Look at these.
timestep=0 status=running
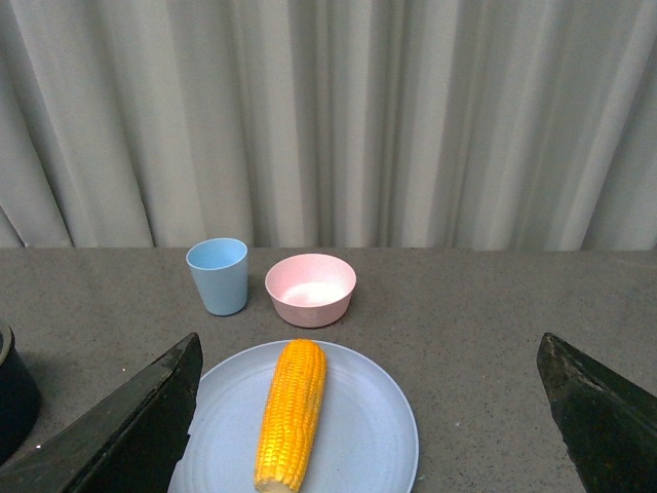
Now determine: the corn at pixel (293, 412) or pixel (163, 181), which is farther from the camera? pixel (163, 181)
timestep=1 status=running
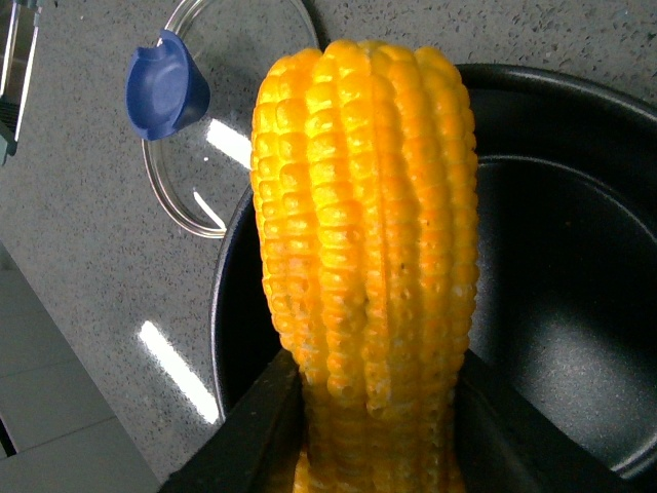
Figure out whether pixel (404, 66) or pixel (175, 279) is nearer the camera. pixel (404, 66)
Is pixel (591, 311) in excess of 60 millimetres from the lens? yes
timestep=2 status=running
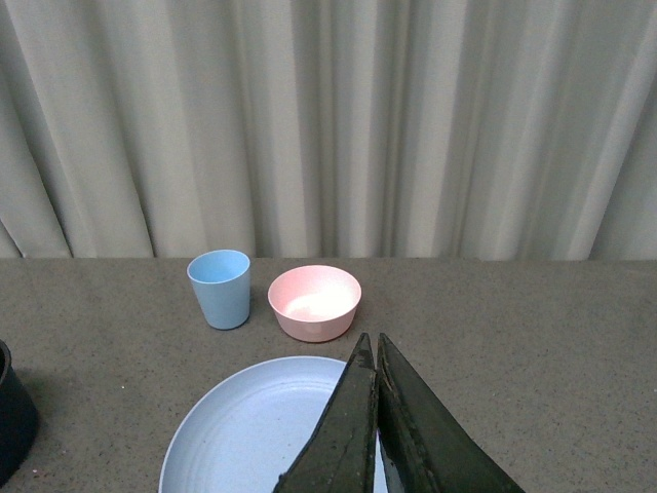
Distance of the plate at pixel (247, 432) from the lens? around 389 millimetres
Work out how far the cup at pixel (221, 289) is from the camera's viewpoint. around 487 millimetres
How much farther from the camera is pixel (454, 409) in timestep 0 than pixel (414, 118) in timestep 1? 342 millimetres
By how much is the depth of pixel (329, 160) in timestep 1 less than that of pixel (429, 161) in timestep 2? 544 millimetres
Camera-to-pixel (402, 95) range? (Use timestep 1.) around 75 millimetres
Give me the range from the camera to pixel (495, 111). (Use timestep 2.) around 604 millimetres
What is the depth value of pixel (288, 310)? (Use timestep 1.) around 81 millimetres
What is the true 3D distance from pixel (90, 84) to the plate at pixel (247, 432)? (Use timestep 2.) around 499 millimetres
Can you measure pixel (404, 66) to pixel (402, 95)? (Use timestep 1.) around 7 millimetres
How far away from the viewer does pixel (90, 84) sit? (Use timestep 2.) around 553 millimetres
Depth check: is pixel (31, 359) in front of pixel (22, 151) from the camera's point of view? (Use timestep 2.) yes
